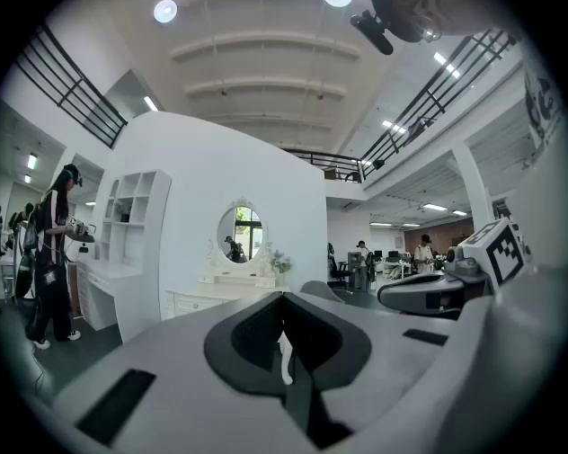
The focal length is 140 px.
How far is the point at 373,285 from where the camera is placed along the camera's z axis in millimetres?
3693

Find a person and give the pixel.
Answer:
(51, 257)

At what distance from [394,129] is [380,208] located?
2498 mm

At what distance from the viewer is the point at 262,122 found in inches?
171.19

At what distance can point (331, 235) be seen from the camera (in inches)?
169.82

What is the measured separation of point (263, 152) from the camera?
59.35 inches

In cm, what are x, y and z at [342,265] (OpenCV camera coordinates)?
(192.2, 126.6, 414.7)

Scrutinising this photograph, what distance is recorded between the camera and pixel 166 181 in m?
1.26

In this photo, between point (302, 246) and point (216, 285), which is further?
point (302, 246)

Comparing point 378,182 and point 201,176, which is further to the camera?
point 378,182

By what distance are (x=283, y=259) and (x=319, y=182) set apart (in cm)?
97.8

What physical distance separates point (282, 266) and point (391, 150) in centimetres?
360.1

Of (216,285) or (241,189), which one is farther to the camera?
(241,189)

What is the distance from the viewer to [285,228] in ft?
4.51

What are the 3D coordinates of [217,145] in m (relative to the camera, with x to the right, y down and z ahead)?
(-0.844, -1.035, 1.458)

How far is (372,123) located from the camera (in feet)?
10.97

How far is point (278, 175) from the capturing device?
1467 mm

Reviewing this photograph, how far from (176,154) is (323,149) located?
5232 mm
